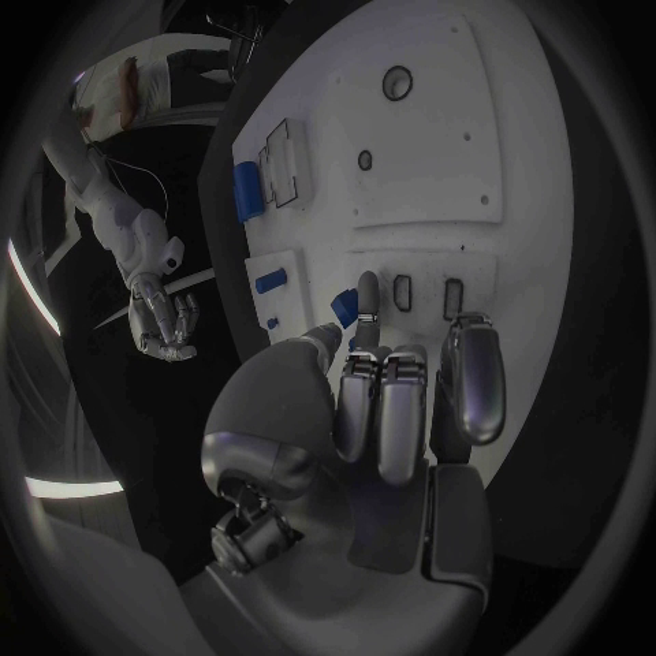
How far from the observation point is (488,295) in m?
0.09

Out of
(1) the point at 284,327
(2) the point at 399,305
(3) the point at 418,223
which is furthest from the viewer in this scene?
(1) the point at 284,327

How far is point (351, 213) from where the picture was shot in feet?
0.45

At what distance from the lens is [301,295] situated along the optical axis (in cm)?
21.4

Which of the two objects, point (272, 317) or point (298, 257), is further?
point (272, 317)

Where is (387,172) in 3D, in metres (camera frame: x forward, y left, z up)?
(0.107, -0.039, 0.085)

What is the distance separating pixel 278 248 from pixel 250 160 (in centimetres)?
11.7

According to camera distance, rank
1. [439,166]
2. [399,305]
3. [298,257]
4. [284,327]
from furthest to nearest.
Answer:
[284,327] → [298,257] → [399,305] → [439,166]

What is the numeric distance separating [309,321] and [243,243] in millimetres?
206

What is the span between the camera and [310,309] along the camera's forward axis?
8.83 inches

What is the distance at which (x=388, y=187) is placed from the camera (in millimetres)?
111

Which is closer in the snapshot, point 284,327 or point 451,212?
point 451,212

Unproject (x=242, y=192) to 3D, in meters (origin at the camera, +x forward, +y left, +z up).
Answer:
(0.200, 0.113, 0.140)

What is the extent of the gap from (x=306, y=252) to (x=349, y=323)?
0.09 m

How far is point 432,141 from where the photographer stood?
8.0cm

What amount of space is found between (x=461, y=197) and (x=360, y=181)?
7.3cm

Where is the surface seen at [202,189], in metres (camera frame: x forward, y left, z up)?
(0.411, 0.372, 0.325)

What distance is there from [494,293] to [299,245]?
188 mm

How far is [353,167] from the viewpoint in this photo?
0.12 meters

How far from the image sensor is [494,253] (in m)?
0.09

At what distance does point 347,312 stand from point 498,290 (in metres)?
0.11

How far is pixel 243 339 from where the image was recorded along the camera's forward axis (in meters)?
0.51

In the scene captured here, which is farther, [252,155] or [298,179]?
[252,155]
